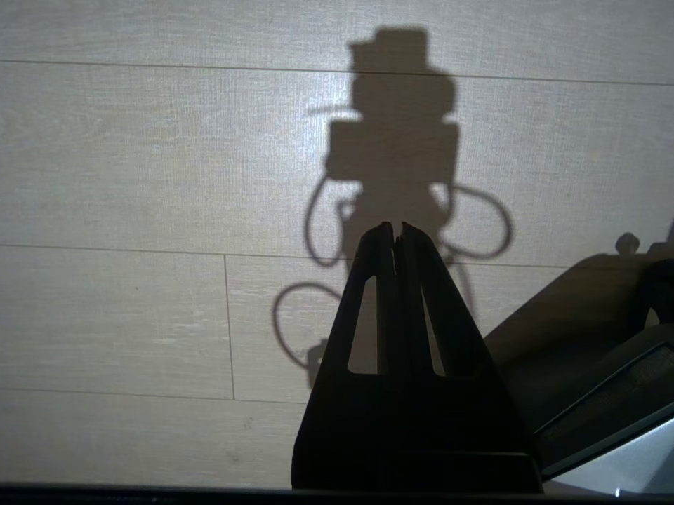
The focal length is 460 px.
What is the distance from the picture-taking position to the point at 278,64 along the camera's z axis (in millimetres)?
457

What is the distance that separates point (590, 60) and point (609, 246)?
0.198 m

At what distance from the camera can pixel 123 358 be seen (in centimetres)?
57.4

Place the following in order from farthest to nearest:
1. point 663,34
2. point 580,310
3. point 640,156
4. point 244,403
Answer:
1. point 244,403
2. point 580,310
3. point 640,156
4. point 663,34

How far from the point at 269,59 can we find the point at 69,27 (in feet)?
0.654

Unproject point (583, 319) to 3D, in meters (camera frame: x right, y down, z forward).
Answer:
(0.290, 0.079, 0.523)

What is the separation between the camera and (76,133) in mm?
491

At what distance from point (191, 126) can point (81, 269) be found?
0.219 meters

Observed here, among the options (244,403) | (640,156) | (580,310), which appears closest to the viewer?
(640,156)

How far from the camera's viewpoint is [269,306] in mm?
539

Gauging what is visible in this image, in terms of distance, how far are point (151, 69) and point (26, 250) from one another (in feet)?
0.858

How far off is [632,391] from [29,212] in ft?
2.002

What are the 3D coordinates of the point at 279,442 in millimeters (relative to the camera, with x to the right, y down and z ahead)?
(-75, 249, 599)

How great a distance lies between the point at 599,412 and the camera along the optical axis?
32.1cm

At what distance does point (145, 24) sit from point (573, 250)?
504mm

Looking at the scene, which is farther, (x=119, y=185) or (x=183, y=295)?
(x=183, y=295)

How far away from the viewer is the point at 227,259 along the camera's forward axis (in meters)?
0.524

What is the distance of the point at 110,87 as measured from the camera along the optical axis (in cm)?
47.3

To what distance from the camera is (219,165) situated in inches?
19.36

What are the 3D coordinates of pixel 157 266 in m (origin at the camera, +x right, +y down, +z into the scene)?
(-0.205, 0.016, 0.532)

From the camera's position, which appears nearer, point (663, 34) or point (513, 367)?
point (663, 34)

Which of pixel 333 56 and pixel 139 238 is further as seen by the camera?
pixel 139 238

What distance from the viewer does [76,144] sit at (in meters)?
0.495
